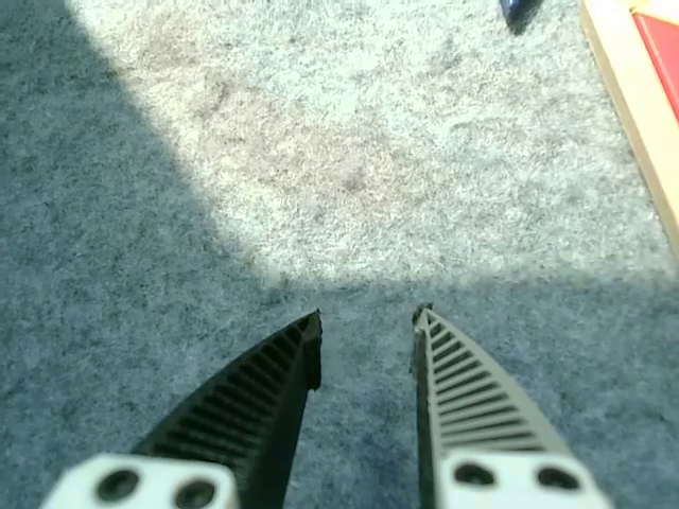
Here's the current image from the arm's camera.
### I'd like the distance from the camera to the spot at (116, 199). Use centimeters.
18.8 centimeters

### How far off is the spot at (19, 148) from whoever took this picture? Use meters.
0.207 meters

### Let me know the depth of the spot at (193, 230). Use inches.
6.9 inches

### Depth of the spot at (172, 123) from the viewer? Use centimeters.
18.9 centimeters

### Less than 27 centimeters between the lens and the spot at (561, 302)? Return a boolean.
true

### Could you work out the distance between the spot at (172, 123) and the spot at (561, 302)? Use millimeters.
154 millimeters

